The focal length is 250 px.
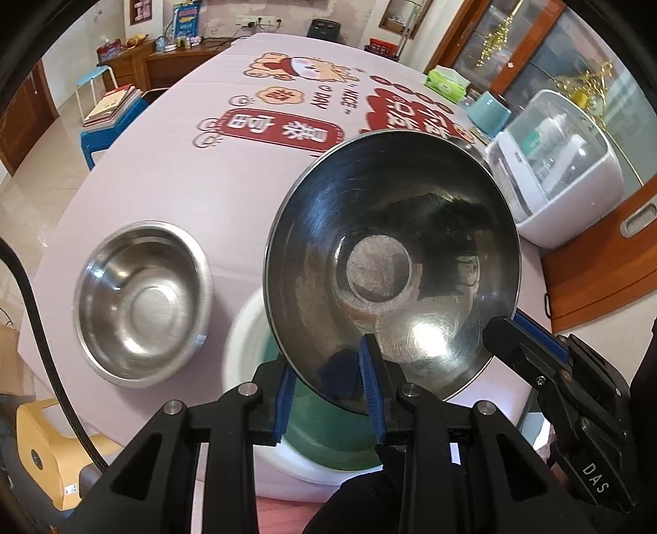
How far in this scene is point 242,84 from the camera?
0.390m

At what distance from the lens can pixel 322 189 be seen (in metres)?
0.110

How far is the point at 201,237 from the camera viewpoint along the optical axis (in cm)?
25.7

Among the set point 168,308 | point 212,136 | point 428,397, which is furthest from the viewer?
point 212,136

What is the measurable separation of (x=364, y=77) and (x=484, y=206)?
627mm

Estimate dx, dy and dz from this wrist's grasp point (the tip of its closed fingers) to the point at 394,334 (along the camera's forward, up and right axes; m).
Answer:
(0.015, 0.001, 0.041)

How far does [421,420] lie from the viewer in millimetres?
64

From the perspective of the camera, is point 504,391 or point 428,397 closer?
point 428,397

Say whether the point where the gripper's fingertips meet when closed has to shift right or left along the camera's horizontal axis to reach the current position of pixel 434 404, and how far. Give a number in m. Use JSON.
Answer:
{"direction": "right", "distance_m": 0.035}

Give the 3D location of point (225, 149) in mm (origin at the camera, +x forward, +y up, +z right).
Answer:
(312, 187, -147)

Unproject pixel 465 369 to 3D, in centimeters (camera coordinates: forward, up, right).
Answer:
(12.2, -5.2, 7.9)

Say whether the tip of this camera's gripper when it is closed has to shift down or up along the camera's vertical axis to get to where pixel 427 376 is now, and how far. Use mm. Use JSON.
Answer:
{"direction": "down", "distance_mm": 23}

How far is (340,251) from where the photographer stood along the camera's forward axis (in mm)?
142

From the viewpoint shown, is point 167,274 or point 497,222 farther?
point 167,274

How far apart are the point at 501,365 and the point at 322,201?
1.140 ft

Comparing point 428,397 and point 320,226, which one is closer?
point 428,397

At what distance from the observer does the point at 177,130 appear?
308mm

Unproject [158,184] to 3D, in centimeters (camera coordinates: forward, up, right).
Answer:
(26.8, 12.6, -22.6)

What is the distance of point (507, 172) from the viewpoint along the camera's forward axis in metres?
0.393

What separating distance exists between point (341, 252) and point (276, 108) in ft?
1.257

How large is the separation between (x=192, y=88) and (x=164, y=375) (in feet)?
1.763

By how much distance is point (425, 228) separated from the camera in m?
0.144

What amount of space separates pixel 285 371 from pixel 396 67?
95.0 centimetres

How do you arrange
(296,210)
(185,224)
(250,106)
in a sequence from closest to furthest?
(296,210)
(185,224)
(250,106)

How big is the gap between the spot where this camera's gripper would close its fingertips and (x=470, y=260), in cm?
9.8

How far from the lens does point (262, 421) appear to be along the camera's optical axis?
0.218 feet

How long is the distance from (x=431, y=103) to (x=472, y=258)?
26.18 inches
